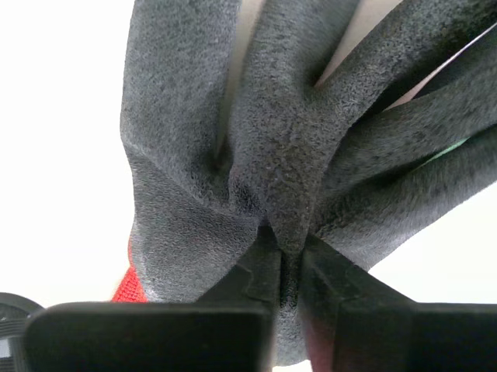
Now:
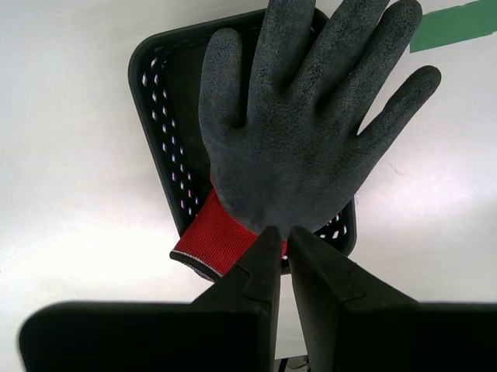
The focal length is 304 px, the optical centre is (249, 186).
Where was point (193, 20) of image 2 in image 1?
out of view
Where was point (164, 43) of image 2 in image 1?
out of view
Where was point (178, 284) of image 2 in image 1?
out of view
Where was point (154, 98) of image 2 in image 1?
out of view
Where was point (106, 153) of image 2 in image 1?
out of view
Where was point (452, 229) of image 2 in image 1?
out of view
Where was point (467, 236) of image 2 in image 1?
out of view
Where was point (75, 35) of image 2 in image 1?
out of view
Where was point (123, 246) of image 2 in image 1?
out of view
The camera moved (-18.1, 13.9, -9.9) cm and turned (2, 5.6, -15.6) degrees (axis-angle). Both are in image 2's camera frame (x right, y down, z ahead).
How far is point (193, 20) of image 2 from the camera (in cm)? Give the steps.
In image 1: out of view, so can't triangulate
Estimated depth ≈ 22.4 cm
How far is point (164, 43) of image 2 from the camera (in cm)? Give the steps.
In image 1: out of view, so can't triangulate
Estimated depth ≈ 18.2 cm
